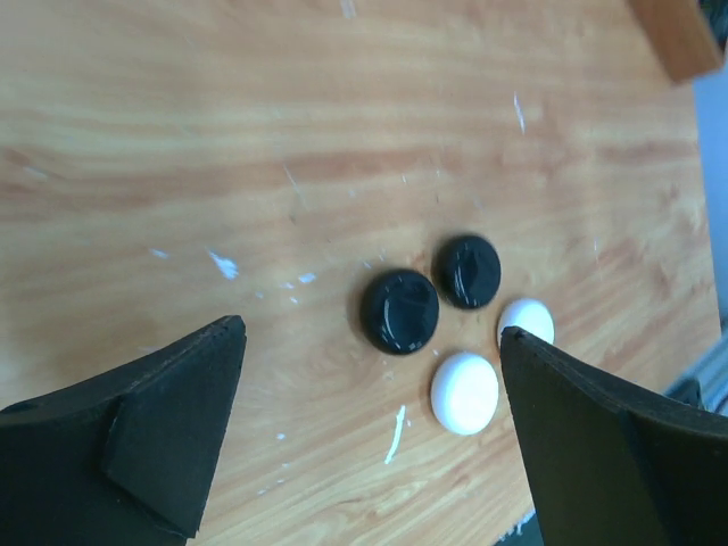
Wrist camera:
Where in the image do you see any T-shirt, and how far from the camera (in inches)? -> T-shirt not found
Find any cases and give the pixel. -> x=399, y=311
